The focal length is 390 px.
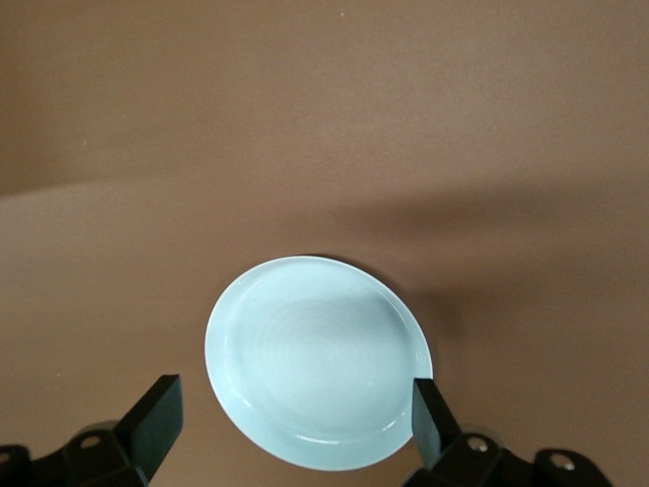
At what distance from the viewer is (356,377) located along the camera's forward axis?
319 millimetres

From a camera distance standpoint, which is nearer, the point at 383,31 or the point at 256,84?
the point at 383,31

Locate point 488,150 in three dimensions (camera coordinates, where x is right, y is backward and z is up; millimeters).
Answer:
(108, -262, 63)

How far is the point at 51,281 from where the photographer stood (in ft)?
1.26

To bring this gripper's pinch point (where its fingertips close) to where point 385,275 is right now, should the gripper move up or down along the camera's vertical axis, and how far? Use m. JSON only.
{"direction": "up", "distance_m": 0.037}

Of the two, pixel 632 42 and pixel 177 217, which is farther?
pixel 177 217

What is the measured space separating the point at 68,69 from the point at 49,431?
0.38 meters

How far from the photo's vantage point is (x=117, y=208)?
345 millimetres

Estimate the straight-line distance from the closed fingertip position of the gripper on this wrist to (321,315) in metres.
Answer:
0.15

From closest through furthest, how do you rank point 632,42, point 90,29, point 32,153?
point 632,42 < point 90,29 < point 32,153

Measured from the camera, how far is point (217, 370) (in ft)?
1.11

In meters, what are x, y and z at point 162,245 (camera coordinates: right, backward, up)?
(-0.144, -0.342, 0.000)

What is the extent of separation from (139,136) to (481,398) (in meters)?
0.35

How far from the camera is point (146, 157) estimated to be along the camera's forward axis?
1.073 feet

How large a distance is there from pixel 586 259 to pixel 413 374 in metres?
0.15

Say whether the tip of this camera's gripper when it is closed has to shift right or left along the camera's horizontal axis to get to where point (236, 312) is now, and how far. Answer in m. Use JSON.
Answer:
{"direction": "left", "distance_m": 0.065}

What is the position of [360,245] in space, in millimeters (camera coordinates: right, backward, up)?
(25, -299, 0)

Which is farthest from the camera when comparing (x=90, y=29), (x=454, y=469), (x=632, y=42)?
(x=90, y=29)

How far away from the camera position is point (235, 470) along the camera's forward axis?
381 millimetres

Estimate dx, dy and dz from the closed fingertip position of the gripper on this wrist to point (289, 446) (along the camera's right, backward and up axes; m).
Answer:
(-0.022, -0.175, -0.116)

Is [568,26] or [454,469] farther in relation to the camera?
[568,26]

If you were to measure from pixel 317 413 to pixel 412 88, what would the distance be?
0.27m

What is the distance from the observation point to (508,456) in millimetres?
105

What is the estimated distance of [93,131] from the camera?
1.095 ft

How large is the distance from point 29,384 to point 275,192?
0.36 metres

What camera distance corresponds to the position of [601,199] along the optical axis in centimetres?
25.2

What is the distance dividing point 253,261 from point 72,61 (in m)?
0.23
